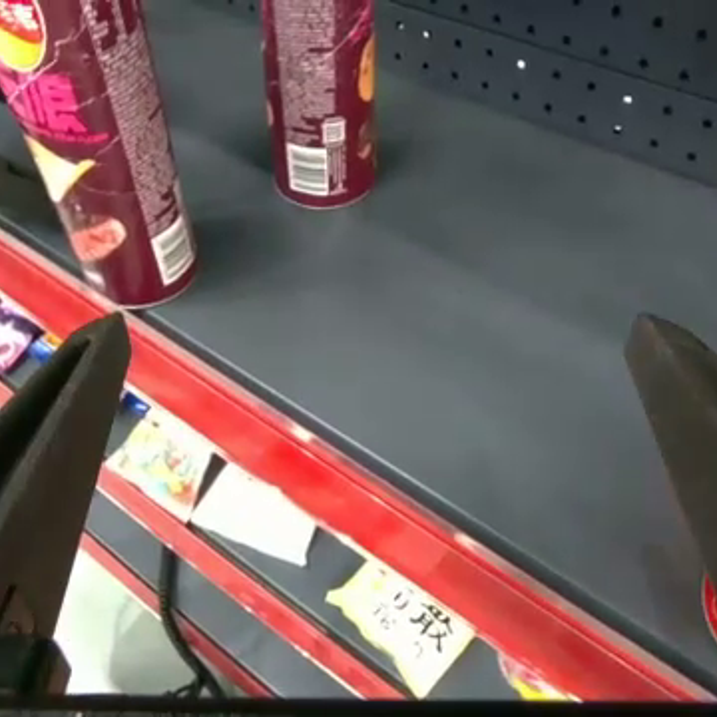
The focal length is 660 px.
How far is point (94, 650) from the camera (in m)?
1.132
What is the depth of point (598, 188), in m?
0.421
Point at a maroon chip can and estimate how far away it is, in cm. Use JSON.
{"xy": [68, 46], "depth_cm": 23.8}
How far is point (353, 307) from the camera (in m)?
0.359
